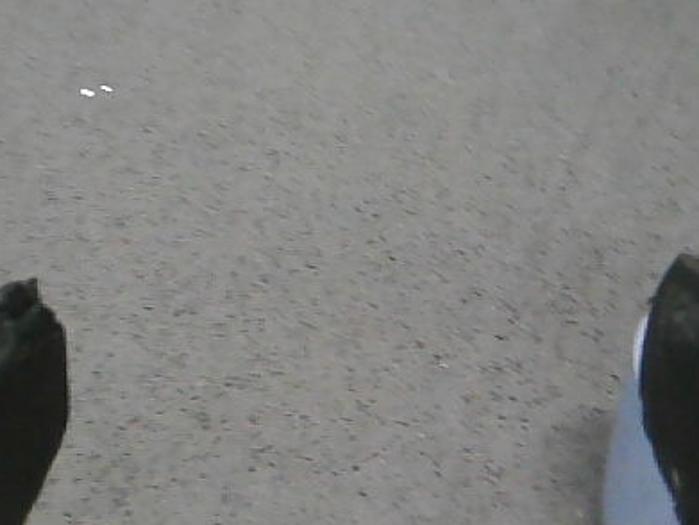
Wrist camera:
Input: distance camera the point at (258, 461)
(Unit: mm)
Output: ~365 mm
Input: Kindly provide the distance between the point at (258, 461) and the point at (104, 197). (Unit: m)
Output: ~0.187 m
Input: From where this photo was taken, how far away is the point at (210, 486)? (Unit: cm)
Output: ~35.7 cm
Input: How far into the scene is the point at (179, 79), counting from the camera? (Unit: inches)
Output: ~22.1 in
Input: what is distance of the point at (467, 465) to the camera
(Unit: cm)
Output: ~36.5 cm
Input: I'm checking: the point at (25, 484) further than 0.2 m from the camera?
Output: no
